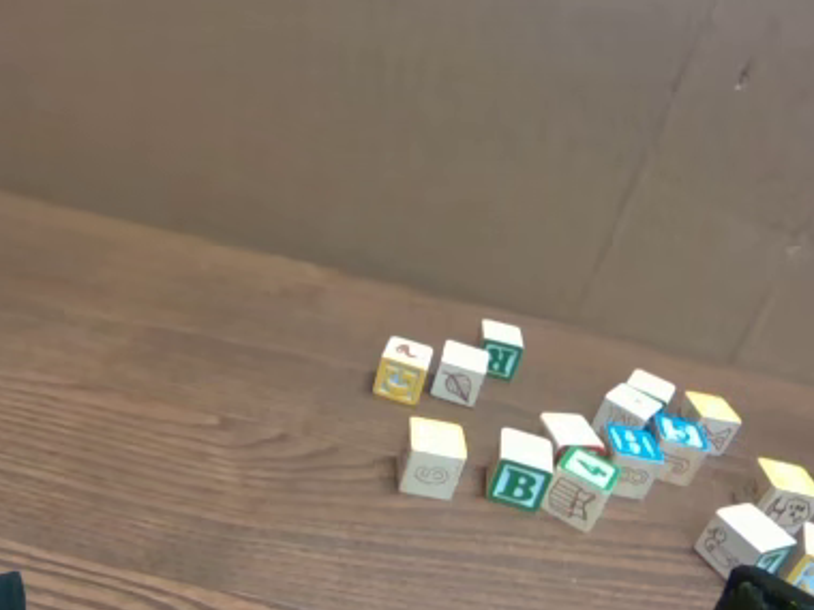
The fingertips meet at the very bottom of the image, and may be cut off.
Sideways adjustment for the white cube at [459, 377]? Use inches. Tell me briefly. -> For the white cube at [459, 377]: 3.0 in right.
Moving forward 5.8 in along where it's aimed, does the hand stay short of the white cube at [459, 377]? Answer yes or no. -> Yes
